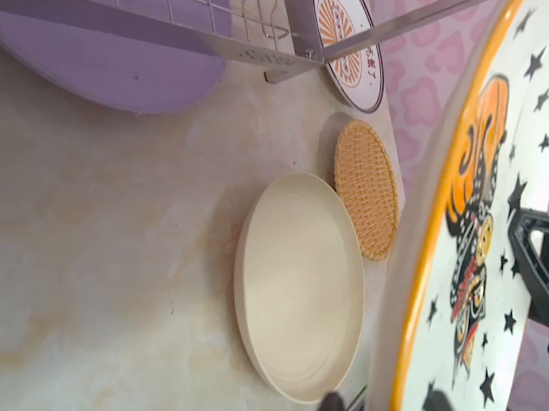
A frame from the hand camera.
Which is nearer to us in this shot, point x=331, y=219 or point x=263, y=372?
=> Point x=263, y=372
what is distance of point x=125, y=66 to the camera
Spell it out.
=> Twelve inches
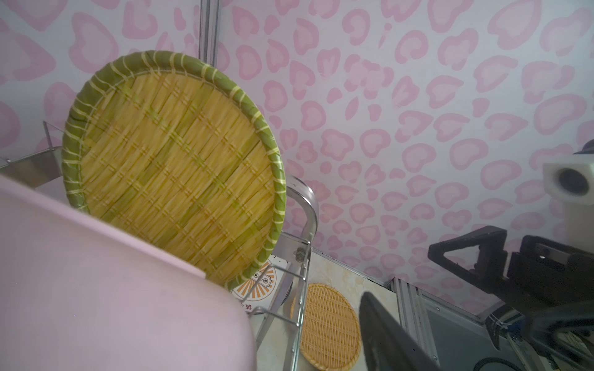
Which is nearer to us in this shot, point x=392, y=353 or point x=340, y=25?
=> Point x=392, y=353
what is distance of point x=236, y=128 to the camera
Spell it out.
=> Six inches
